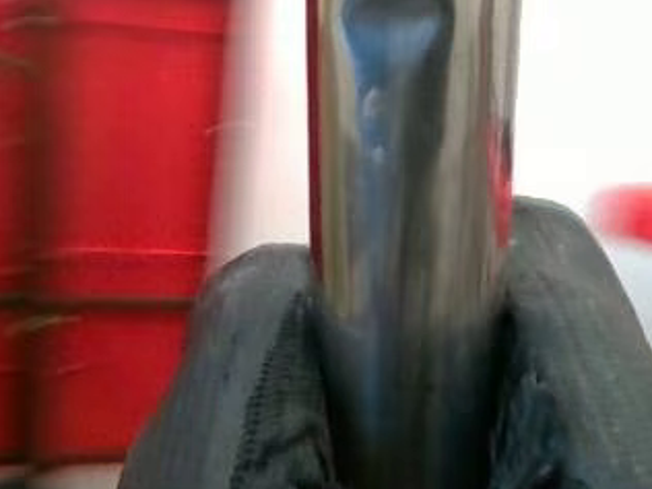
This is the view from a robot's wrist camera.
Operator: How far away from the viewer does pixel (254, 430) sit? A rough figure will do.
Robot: 7 cm
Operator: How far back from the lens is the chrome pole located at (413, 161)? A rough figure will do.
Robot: 7 cm
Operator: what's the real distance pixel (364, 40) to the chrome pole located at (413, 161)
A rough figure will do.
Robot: 1 cm
